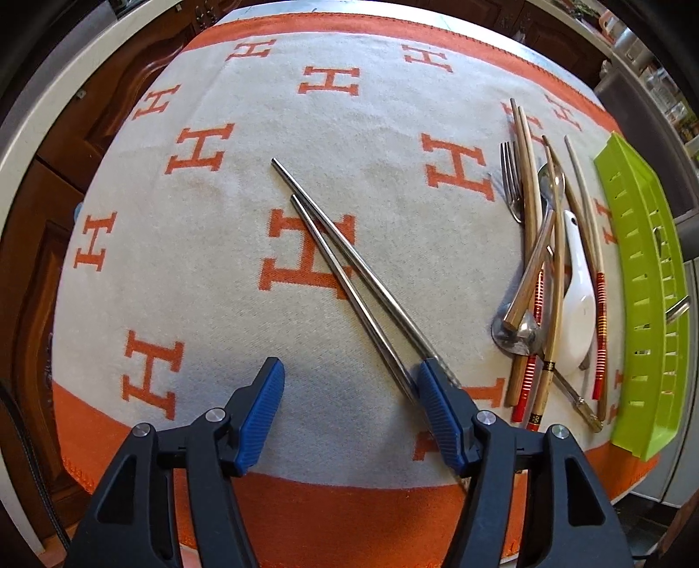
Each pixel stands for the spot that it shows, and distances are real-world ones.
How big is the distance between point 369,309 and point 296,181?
83 mm

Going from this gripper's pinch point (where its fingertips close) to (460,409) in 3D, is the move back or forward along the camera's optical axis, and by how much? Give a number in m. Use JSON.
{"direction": "back", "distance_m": 0.050}

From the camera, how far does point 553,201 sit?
13.6 centimetres

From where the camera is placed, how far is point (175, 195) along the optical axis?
0.455 feet

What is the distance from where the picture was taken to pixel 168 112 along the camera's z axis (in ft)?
0.505

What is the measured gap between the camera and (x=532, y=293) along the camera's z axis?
121 mm

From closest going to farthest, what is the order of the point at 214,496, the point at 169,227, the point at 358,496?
the point at 214,496 < the point at 358,496 < the point at 169,227

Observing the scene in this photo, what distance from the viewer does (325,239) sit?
0.136 m

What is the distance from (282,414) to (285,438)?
13 mm

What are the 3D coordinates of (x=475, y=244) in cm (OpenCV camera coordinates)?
(7.3, -3.0, 13.9)

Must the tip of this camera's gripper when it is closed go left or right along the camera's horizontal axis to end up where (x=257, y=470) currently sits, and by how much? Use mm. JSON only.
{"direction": "left", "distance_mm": 47}

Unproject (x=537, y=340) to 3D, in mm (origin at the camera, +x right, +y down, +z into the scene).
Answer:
(106, 25, 122)

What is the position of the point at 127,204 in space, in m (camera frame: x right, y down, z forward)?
(-0.160, -0.067, 0.137)

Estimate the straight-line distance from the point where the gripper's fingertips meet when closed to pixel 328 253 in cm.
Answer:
5.7

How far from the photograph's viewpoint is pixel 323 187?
14.2 centimetres

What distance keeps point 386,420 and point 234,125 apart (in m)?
0.209

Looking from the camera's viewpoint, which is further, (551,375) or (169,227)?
(169,227)

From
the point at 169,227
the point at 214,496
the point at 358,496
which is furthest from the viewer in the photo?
the point at 169,227

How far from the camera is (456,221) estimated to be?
0.463ft

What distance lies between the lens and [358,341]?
0.128 metres

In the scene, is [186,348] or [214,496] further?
[186,348]

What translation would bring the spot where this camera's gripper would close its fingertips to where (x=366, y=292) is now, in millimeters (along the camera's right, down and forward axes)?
(10, -37, 1)

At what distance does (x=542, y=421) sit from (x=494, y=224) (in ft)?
0.418

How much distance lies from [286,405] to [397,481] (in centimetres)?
7.1

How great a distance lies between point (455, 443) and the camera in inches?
2.68

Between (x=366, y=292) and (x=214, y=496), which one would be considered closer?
(x=214, y=496)

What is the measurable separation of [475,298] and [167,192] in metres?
0.201
